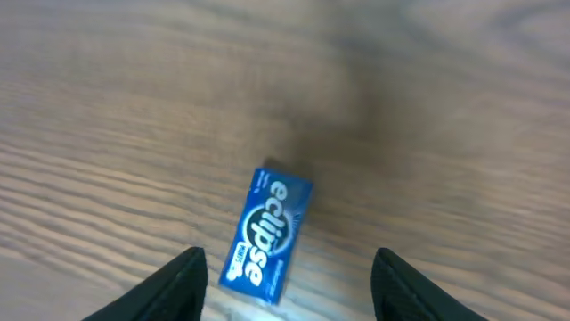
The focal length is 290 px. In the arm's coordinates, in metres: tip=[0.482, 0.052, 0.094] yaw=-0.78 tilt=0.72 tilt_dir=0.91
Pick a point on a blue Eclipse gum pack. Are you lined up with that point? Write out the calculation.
Blue Eclipse gum pack: pixel (254, 272)
Spot straight below the gripper: (300, 249)
Error right in the image ≈ -0.026 m
Error up in the image ≈ -0.013 m
Image right, in the arm's axes = (cos(yaw), sin(yaw)) = (cos(-0.78), sin(-0.78)) = (0.711, -0.703)
Image up, in the arm's axes = (-sin(yaw), cos(yaw)) = (0.703, 0.711)
Move = error right · image right + error up · image up = -0.026 · (0.711, -0.703) + (-0.013) · (0.703, 0.711) = (-0.028, 0.009) m
Goal = tip + move = (0.482, 0.052) + (-0.028, 0.009) = (0.454, 0.061) m
Length of the move = √((-0.028)² + 0.009²) = 0.029 m
Lined up (within 0.02 m)? 0.029 ≥ 0.02, so no
